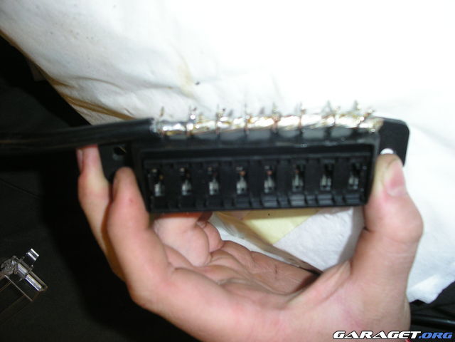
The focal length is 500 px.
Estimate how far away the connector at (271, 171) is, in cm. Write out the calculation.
Edges: (105, 173), (406, 151)
Real size ~ 13.8 cm
Size in pixels = sqrt((406 - 105)**2 + (173 - 151)**2) = 302 px
Depth = focal length * real size / size in pixels = 500 * 13.8 / 302 = 22.8 cm
